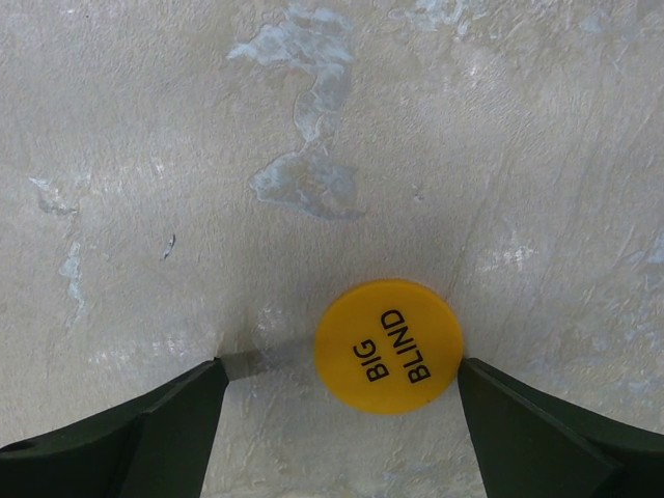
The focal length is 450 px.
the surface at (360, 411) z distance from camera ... 15.8 cm
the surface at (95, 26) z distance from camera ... 12.4 cm
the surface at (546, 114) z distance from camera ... 12.7 cm
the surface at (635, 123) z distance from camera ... 12.6 cm
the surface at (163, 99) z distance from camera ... 12.9 cm
